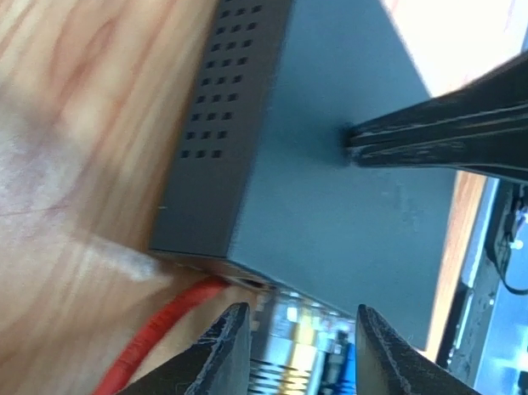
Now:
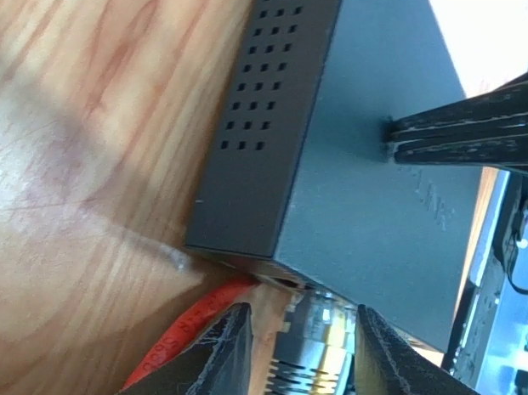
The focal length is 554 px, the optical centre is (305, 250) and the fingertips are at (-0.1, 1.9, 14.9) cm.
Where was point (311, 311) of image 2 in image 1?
[277, 310]
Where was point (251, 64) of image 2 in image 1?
[209, 77]
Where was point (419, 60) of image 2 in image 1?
[378, 69]
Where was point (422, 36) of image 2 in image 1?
[381, 46]
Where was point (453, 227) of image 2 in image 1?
[426, 227]
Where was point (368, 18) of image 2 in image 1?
[320, 32]
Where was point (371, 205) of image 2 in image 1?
[332, 206]
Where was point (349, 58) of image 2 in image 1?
[302, 69]
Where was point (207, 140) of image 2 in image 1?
[171, 147]
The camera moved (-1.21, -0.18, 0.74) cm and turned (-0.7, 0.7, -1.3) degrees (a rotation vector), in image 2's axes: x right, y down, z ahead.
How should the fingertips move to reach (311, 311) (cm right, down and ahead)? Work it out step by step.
Match in image 1: (277, 310)
Lens distortion: small
With the camera's turn undone = (277, 310) rotated by (0.7, -0.7, 1.3) degrees = (269, 302)
Parallax in x = 269 - 311 = -42 px
Pixels from centre = 269 - 305 = -36 px
Depth = (focal length × move right - pixels from centre × move ahead) / parallax = (554 × (-1.21) - (-36) × 0.74) / (-42) = (-670.34 - (-26.64)) / (-42) = -643.7 / (-42) = 15.3 cm
Right of the camera = (x - centre x) × depth / focal length = (311 - 305) × 15.3 / 554 = 0.2 cm
Down from the camera = (y - centre y) × depth / focal length = (311 - 250) × 15.3 / 554 = 1.7 cm
From the fingertips = (right, down, depth) - fingertips = (0.2, 1.7, 15.3) - (-0.1, 1.9, 14.9) = (0.3, -0.2, 0.4) cm
Between the fingers? yes
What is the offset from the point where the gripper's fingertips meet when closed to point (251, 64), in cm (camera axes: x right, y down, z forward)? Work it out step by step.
Match in image 1: (209, 77)
Lens distortion: small
With the camera's turn undone = (209, 77) rotated by (0.7, -0.7, 1.3) degrees = (206, 67)
Parallax in x = 206 - 251 = -45 px
Pixels from centre = 206 - 305 = -99 px
Depth = (focal length × move right - pixels from centre × move ahead) / parallax = (554 × (-1.21) - (-99) × 0.74) / (-45) = (-670.34 - (-73.26)) / (-45) = -597.08 / (-45) = 13.3 cm
Right of the camera = (x - centre x) × depth / focal length = (251 - 305) × 13.3 / 554 = -1.3 cm
Down from the camera = (y - centre y) × depth / focal length = (64 - 250) × 13.3 / 554 = -4.5 cm
From the fingertips = (right, down, depth) - fingertips = (-1.3, -4.5, 13.3) - (-0.1, 1.9, 14.9) = (-1.2, -6.4, -1.6) cm
Between the fingers? no
